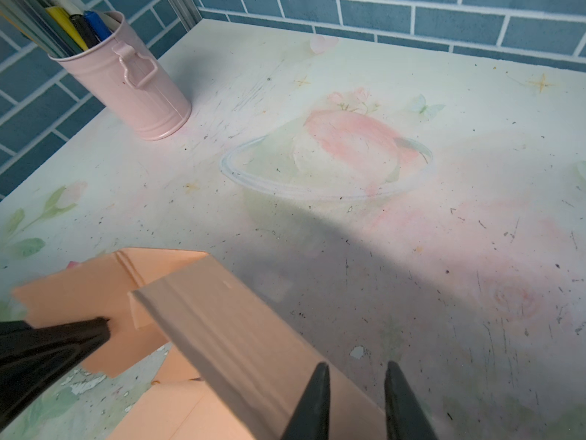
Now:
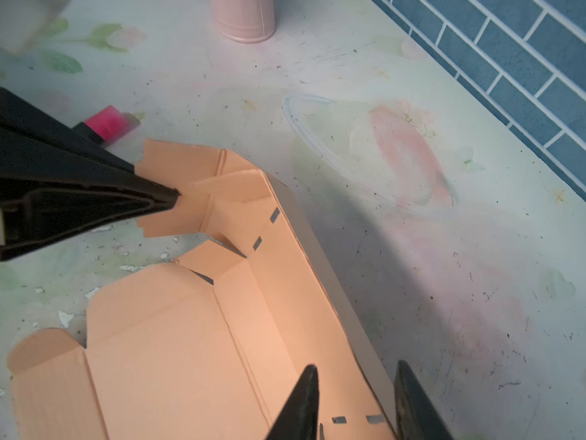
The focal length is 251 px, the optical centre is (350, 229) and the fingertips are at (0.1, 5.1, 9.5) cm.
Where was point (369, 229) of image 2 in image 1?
[349, 237]
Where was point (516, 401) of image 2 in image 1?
out of view
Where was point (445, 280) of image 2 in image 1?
[454, 244]
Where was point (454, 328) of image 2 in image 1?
[489, 292]
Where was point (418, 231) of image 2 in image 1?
[401, 209]
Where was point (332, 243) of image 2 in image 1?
[318, 273]
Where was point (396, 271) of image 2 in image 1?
[395, 264]
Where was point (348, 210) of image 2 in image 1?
[321, 230]
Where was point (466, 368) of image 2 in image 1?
[525, 331]
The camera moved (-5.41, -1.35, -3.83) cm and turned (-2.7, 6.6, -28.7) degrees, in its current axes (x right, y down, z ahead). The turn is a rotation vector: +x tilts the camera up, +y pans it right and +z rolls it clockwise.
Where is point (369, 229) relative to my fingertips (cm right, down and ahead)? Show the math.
Same point in image 1: (349, 237)
Lens distortion: small
With the camera's turn undone = (349, 237) rotated by (2.7, -6.6, 28.7) degrees = (320, 217)
Shift in x = 320 - 369 = -49 px
Pixels from centre = 320 - 350 = -30 px
Depth = (focal length · move right - pixels from centre · move ahead) / shift = (251 · (-5.41) - (-30) · (-3.83)) / (-49) = (-1357.91 - 114.9) / (-49) = -1472.81 / (-49) = 30.1 cm
Right of the camera = (x - centre x) · depth / focal length = (369 - 350) · 30.1 / 251 = 2.3 cm
Down from the camera = (y - centre y) · depth / focal length = (229 - 229) · 30.1 / 251 = 0.0 cm
Offset = (right, down, depth) - fingertips = (2.3, 0.0, 30.1) - (0.1, 5.1, 9.5) = (2.2, -5.1, 20.6) cm
Between the fingers? no
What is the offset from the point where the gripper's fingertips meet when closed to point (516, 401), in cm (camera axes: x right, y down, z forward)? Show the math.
Same point in image 1: out of view, so can't triangulate
Depth ≈ 26.4 cm
Right of the camera ≈ 17.5 cm
Down from the camera ≈ 16.9 cm
Offset = (right, down, depth) - fingertips = (17.5, 16.9, 26.4) - (0.1, 5.1, 9.5) = (17.4, 11.8, 16.9) cm
Between the fingers? no
